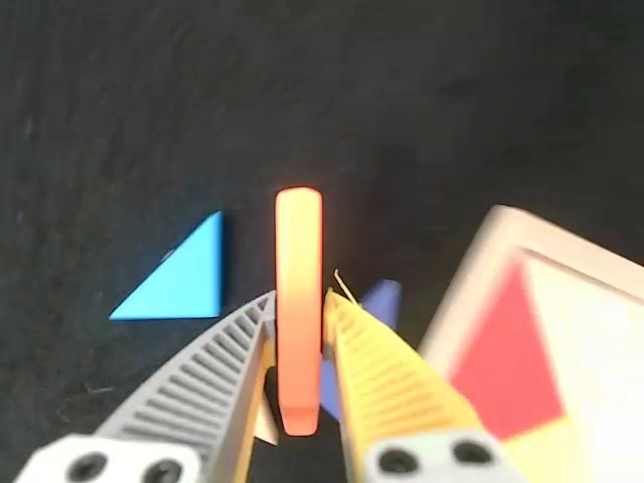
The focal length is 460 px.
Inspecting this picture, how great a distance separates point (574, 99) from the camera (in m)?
0.156

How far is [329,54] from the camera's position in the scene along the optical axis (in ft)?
0.487

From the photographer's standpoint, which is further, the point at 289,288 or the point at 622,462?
the point at 622,462

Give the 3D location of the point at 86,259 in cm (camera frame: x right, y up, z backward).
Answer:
(-7.7, -0.8, -15.8)

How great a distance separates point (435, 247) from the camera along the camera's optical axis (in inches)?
6.48

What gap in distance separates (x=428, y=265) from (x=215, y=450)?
0.109 meters

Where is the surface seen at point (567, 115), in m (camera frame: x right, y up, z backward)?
(0.087, 0.041, -0.157)

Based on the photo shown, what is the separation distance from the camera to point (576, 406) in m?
0.177

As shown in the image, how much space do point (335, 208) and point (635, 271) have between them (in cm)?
11.3

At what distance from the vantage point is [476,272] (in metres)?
0.164

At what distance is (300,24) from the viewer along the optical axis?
0.146 m

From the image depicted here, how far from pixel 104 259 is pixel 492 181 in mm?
137

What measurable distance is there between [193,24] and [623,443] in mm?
222

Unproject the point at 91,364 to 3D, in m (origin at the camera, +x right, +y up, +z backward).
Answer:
(-0.079, -0.046, -0.164)

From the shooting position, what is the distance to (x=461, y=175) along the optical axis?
0.524 ft

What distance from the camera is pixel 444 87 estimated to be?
0.153 metres

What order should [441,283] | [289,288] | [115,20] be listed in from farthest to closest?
[441,283] → [115,20] → [289,288]

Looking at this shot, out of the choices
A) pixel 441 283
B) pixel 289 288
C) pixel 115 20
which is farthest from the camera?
pixel 441 283

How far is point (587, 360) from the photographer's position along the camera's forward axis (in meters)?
0.174

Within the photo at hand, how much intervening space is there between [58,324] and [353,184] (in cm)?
11.4

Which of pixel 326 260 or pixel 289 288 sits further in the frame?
pixel 326 260

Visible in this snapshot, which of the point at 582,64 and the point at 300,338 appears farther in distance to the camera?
the point at 582,64
